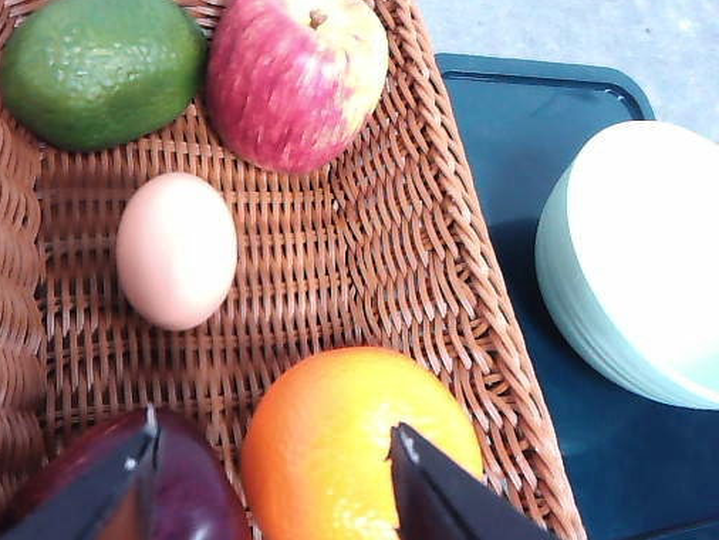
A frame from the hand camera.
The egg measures 4.3 centimetres across.
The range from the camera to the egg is 22.0 centimetres.
